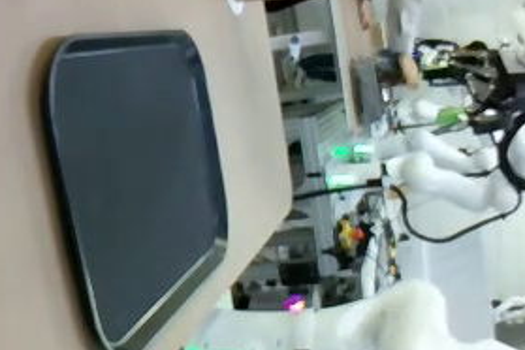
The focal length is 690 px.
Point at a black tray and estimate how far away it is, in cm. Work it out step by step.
Position in the image: (134, 159)
Edges: (113, 36), (164, 323)
Size in the image = √((164 - 113)² + (323 - 36)²) = 291 px
True size ≈ 26.0 cm
Depth = focal length × true size / size in the image = 690 × 26.0 / 291 = 61.6 cm
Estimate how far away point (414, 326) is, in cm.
95.0
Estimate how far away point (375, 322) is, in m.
1.020
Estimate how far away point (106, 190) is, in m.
0.555
